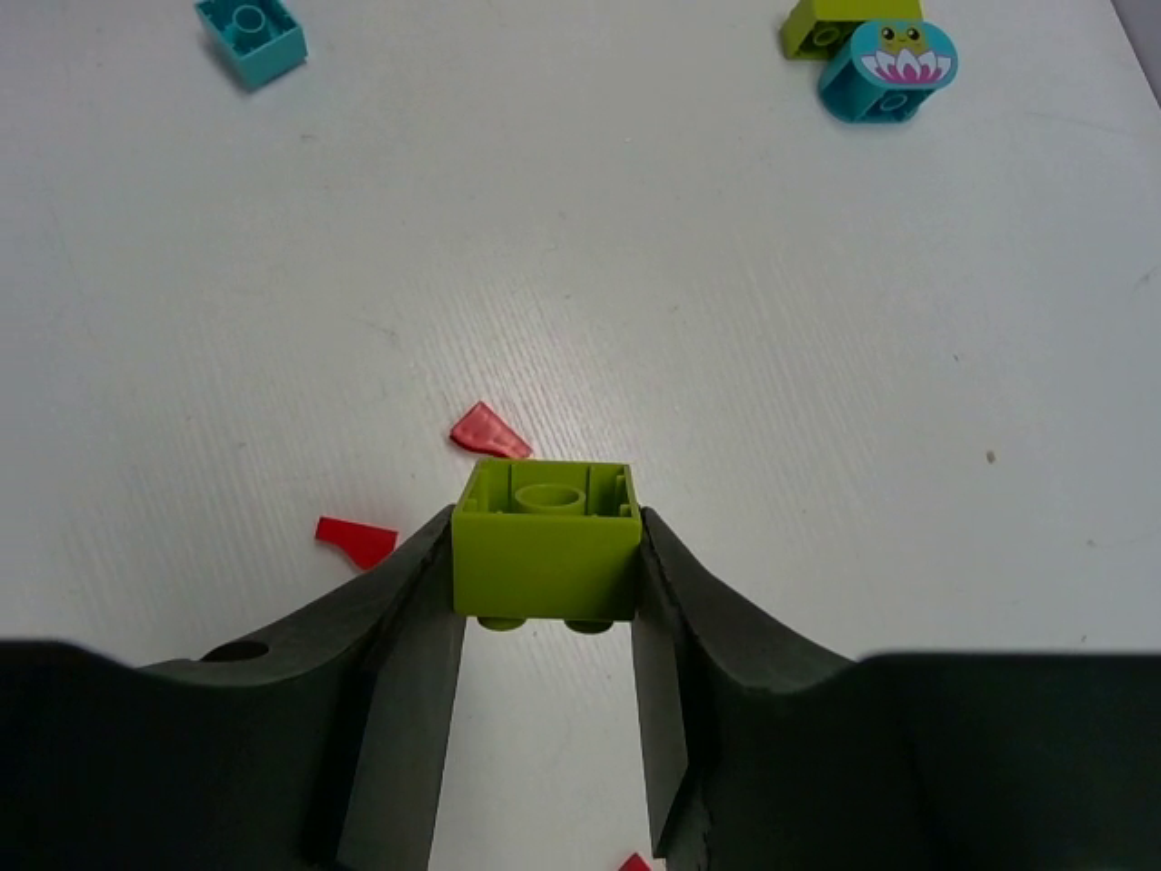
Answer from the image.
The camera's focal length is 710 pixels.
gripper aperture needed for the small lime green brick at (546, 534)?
3.3cm.
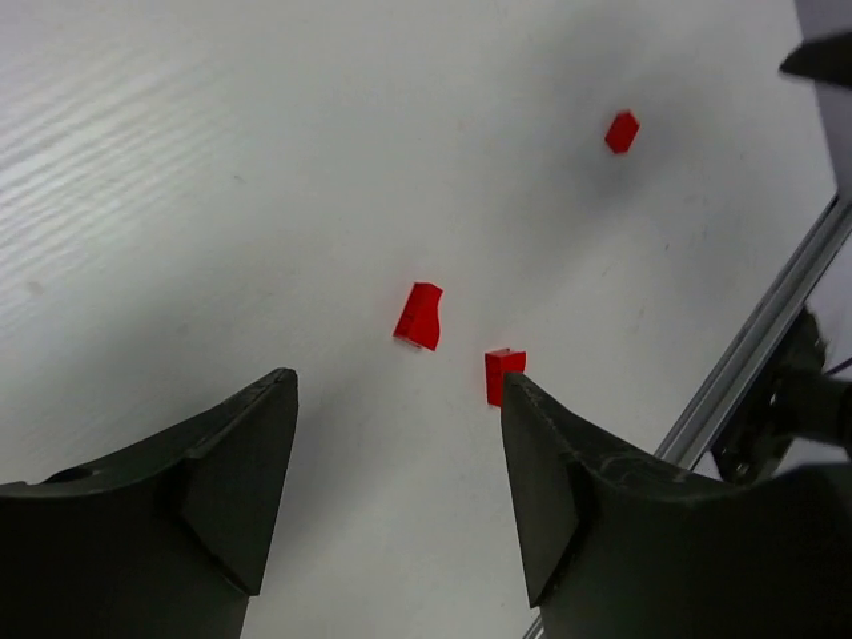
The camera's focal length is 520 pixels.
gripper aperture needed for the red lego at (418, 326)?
1.9cm.
